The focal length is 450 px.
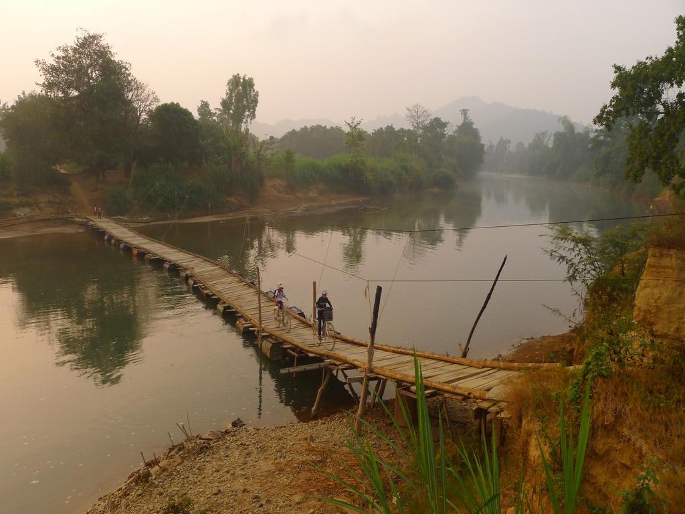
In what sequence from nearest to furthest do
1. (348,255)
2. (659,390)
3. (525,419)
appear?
(659,390) → (525,419) → (348,255)

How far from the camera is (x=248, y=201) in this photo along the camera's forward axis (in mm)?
65062

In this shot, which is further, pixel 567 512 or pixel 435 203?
pixel 435 203

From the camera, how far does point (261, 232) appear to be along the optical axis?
50562 mm

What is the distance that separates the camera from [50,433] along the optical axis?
1381 cm

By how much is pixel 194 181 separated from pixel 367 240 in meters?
27.3

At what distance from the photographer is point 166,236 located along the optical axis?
4547 cm

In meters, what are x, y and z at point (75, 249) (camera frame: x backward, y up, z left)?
(-38.66, 0.61, 23.03)

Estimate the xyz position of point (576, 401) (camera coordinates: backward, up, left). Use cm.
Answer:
(-834, -269, -436)

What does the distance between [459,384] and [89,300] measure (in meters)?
23.0

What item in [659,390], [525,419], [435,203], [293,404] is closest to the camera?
[659,390]

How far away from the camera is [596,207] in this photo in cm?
6925

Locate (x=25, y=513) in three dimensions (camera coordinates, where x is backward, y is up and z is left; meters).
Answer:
(-10.73, -6.15, 7.61)

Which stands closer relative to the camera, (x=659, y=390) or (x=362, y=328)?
(x=659, y=390)

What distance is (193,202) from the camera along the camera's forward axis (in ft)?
191

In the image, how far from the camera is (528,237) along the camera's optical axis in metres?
46.7

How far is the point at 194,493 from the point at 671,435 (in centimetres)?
957

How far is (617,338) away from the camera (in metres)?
8.47

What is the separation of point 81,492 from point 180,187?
50.2m

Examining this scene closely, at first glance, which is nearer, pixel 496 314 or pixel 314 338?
pixel 314 338

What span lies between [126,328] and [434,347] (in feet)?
49.4

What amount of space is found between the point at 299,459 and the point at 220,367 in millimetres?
7947

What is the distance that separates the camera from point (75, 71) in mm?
49906
